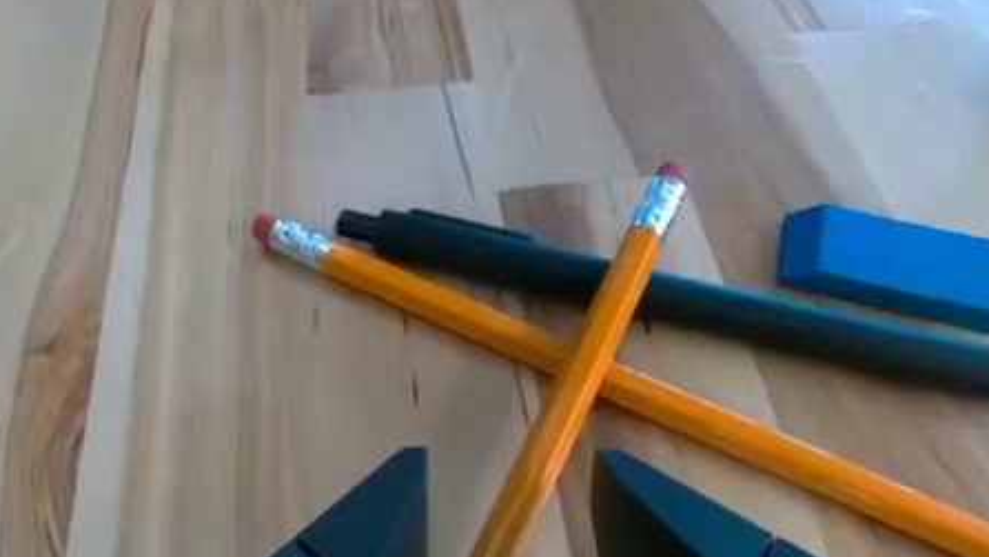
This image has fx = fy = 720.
Query: To tow the dark pen @ (491, 254) farther from the small blue block @ (930, 274), which way should the robot drag it, right or left?
Result: left
Query: If the small blue block @ (930, 274) slid into the dark pen @ (491, 254), which way would the dark pen @ (491, 254) get knocked from the camera's view, left or right?
Result: left
